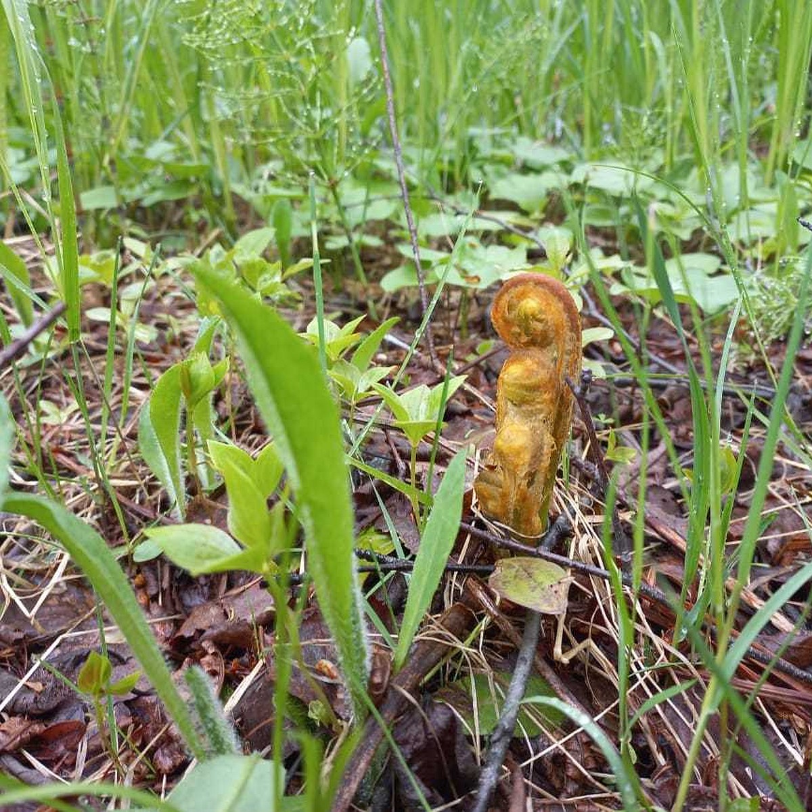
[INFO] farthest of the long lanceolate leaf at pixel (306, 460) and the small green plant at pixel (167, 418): the small green plant
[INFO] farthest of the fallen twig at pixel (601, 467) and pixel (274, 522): the fallen twig at pixel (601, 467)
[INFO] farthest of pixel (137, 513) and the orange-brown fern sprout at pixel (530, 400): pixel (137, 513)
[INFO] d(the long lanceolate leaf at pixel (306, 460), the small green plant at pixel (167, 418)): 13.4cm
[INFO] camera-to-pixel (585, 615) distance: 38.5cm
